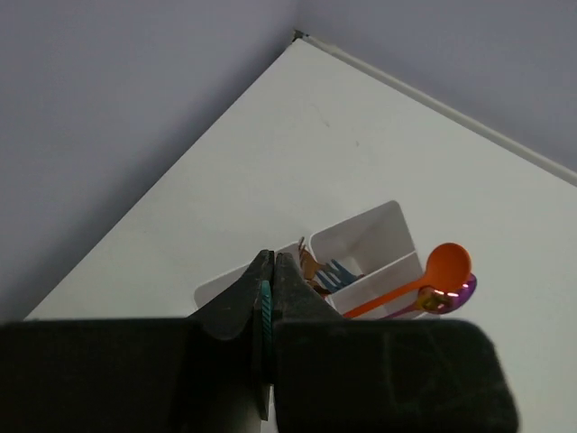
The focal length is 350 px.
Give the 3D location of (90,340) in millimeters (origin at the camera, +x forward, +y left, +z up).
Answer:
(33, 19, -11)

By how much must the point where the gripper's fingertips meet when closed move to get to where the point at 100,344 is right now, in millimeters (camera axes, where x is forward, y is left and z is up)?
(-117, 12, 5)

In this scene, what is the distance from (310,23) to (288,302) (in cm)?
62.4

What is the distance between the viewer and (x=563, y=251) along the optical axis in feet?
1.539

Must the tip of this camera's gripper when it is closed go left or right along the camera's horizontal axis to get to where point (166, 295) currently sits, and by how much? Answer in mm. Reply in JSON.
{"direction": "left", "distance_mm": 128}

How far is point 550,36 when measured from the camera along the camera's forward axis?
1.429 feet

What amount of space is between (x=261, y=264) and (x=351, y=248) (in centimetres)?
27.3

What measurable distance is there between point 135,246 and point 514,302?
455 mm

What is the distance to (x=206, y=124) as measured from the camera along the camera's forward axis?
0.527 meters

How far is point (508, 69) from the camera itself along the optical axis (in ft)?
1.607

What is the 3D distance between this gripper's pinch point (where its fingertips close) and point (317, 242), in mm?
147

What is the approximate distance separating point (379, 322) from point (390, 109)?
0.558 m

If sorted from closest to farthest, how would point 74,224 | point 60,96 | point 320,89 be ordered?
point 60,96 < point 74,224 < point 320,89

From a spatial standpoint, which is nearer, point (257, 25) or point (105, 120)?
point (105, 120)

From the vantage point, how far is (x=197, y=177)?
0.446 m

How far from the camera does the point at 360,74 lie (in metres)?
0.566

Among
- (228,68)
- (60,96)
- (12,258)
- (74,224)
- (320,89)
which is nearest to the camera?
(60,96)

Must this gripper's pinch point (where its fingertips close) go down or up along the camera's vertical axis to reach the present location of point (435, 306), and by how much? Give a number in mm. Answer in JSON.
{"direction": "down", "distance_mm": 58}

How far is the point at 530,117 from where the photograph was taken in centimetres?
52.6

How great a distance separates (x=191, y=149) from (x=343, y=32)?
33.0cm

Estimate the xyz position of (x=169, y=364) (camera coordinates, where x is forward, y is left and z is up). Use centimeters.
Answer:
(3.3, 1.1, -1.4)

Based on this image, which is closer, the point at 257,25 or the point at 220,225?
the point at 220,225

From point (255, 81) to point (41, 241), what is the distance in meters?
0.353

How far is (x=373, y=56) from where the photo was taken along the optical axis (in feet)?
1.913

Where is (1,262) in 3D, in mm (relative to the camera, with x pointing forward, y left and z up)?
(332, 276, -38)

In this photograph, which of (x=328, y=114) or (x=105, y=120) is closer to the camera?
(x=105, y=120)

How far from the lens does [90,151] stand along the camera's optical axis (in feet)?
1.171
